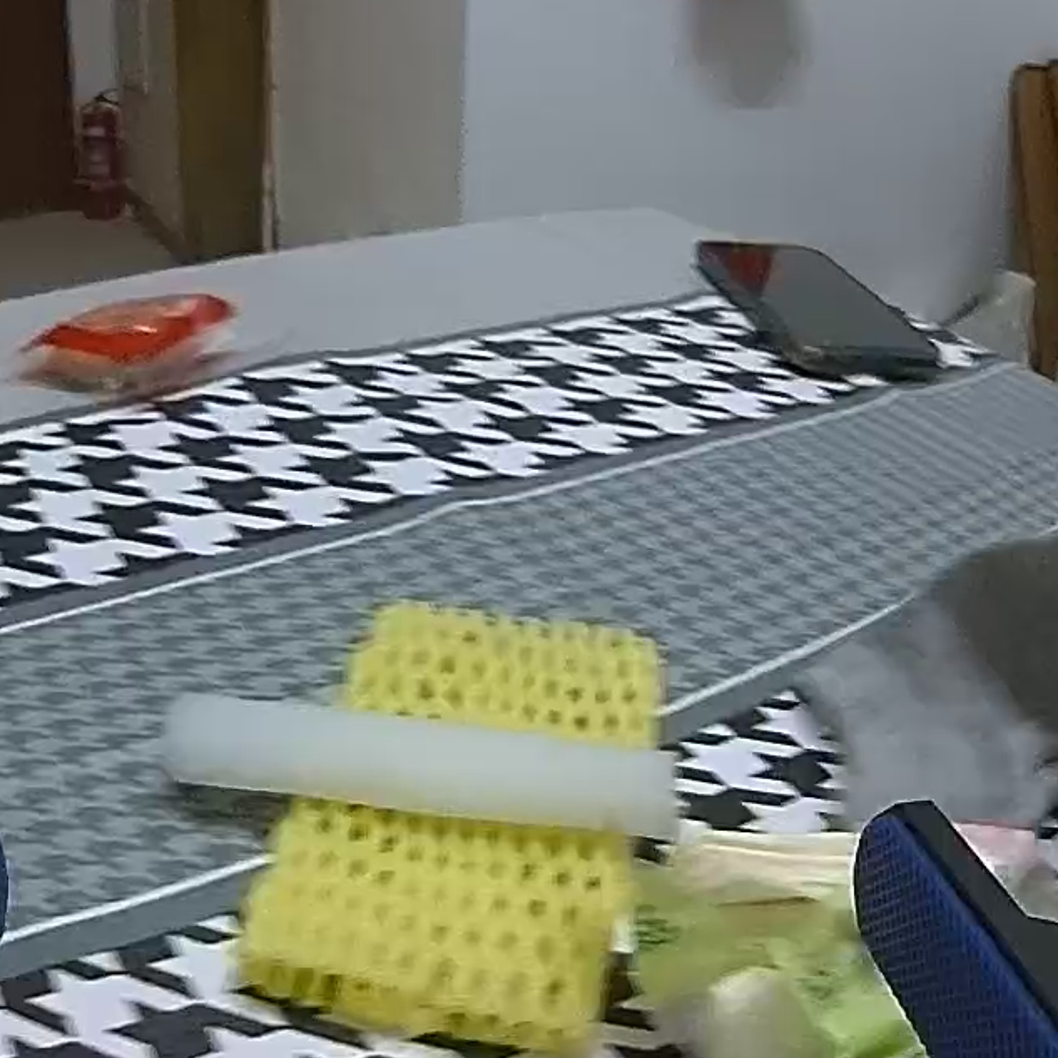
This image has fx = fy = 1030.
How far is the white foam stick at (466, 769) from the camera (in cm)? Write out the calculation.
Real span ≈ 10.5 cm
Opposite edges: (165, 734), (673, 794)
Span in the image = √((673 − 165)² + (794 − 734)²) = 512 px
Distance from the camera = focal length × real span / span in the image = 1030 × 10.5 / 512 = 21.1 cm
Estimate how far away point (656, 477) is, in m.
0.343
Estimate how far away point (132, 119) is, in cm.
327.8
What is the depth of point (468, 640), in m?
0.244
